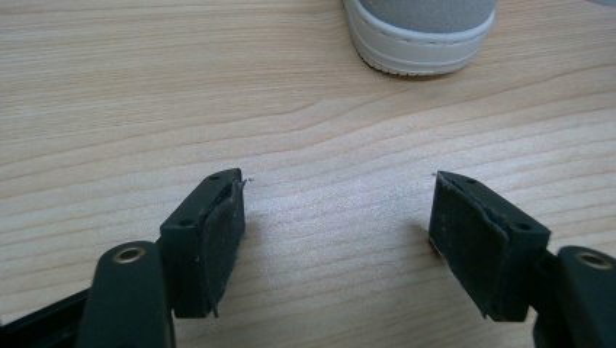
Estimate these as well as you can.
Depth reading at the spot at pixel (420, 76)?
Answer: About 145 mm
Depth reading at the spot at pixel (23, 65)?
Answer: About 147 mm
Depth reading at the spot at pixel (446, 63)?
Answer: About 134 mm
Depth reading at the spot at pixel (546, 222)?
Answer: About 110 mm
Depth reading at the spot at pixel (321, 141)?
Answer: About 126 mm
